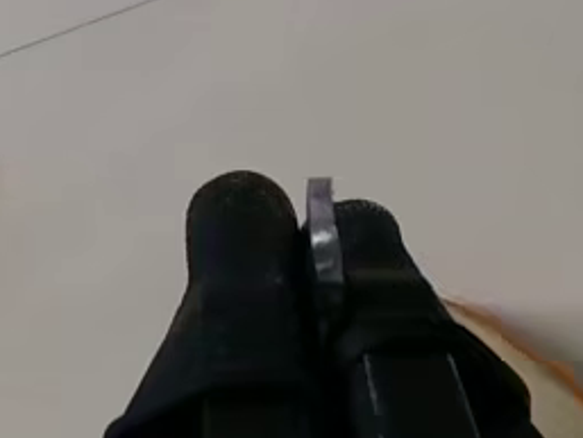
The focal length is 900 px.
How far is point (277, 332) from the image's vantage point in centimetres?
6.8

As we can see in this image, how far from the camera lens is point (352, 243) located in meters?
0.08

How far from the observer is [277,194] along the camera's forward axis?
87mm

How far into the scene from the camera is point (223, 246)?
0.262 feet

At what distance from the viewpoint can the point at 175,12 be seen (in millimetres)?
304
